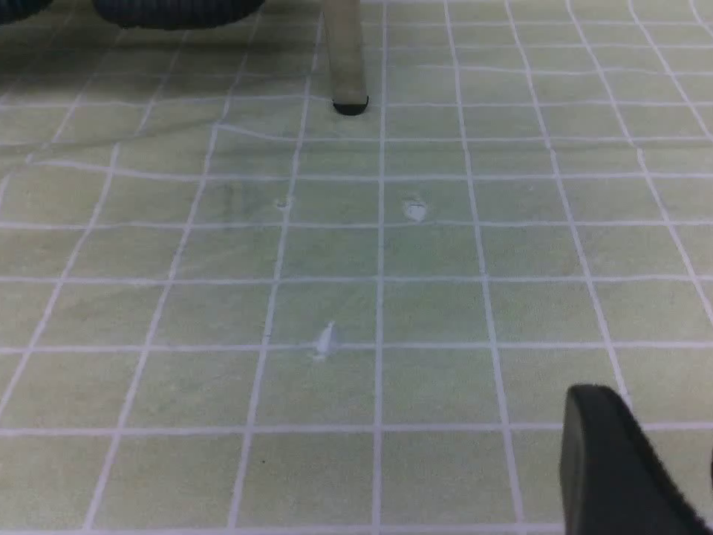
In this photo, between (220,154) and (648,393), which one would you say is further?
(220,154)

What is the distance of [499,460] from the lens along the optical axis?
0.716 feet

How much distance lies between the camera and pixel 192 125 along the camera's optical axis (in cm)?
37.1

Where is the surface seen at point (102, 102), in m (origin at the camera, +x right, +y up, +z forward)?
(-0.144, 0.094, 0.391)

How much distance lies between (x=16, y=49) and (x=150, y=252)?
0.237m

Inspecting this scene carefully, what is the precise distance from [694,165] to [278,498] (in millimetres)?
254

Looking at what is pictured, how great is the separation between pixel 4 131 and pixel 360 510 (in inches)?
11.60

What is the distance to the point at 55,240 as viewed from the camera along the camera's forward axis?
304mm

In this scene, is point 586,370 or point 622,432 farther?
point 586,370

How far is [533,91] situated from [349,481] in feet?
0.851

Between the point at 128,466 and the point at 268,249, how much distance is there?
0.110 meters

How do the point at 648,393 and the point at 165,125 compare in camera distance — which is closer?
the point at 648,393

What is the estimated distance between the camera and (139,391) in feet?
0.797

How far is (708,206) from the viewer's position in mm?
304

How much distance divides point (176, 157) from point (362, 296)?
0.457 ft

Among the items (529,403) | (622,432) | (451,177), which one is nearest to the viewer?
(622,432)

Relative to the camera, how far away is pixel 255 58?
0.425 m

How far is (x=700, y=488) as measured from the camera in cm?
20.7

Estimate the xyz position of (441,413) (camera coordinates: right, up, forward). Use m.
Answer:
(0.029, -0.051, 0.232)

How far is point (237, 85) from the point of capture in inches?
15.80

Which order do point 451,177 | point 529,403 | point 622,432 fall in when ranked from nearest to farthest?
point 622,432, point 529,403, point 451,177

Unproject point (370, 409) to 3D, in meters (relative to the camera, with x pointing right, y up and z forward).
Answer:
(0.005, -0.049, 0.235)

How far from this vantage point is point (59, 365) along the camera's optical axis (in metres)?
0.253
